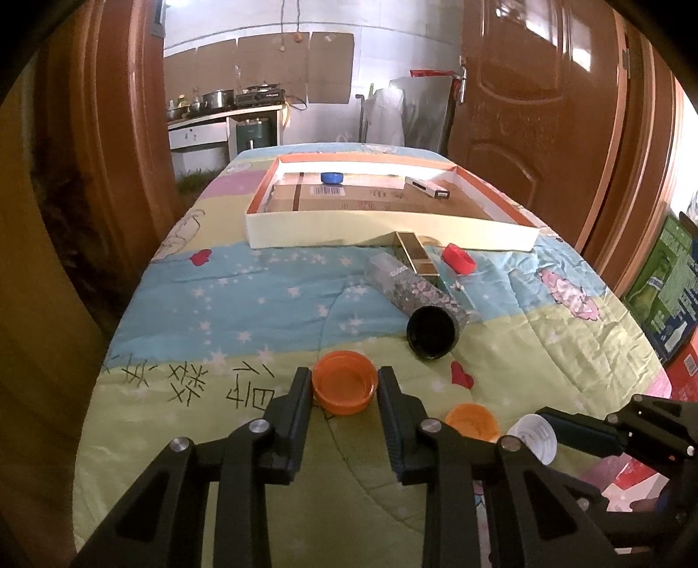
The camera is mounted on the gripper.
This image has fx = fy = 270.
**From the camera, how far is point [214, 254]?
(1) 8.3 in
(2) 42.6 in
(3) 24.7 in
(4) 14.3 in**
1

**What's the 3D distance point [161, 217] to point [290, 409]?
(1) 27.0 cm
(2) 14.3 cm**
1

